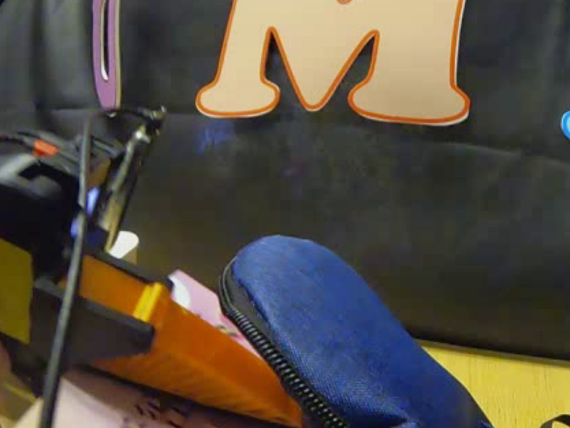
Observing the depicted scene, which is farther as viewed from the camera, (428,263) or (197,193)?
(197,193)

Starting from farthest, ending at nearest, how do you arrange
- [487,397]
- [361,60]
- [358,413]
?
[361,60] > [487,397] > [358,413]

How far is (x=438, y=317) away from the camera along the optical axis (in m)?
0.57

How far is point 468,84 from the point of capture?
0.50 m

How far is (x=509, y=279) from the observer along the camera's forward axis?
51.6 centimetres

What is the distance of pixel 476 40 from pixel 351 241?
34.8 centimetres

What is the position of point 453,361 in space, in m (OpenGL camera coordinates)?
(0.216, -0.222, -0.517)

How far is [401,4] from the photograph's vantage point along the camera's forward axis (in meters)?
0.51

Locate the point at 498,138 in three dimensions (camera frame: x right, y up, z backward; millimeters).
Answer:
(256, 115, -497)

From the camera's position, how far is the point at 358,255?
0.60 meters

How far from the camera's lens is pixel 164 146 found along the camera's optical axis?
69.3 cm

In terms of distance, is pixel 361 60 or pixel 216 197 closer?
pixel 361 60

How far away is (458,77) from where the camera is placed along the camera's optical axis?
0.51 metres

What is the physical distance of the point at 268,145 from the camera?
0.62 meters

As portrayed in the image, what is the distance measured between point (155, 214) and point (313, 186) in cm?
29.0

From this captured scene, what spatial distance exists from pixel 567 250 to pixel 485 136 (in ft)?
0.67

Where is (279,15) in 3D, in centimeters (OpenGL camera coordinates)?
(-3.6, 31.6, -57.3)

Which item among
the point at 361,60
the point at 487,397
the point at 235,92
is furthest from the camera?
the point at 235,92

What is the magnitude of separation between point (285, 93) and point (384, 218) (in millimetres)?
242

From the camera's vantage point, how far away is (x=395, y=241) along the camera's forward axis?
0.57m

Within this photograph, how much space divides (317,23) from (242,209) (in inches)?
12.40

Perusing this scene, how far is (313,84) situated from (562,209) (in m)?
0.38
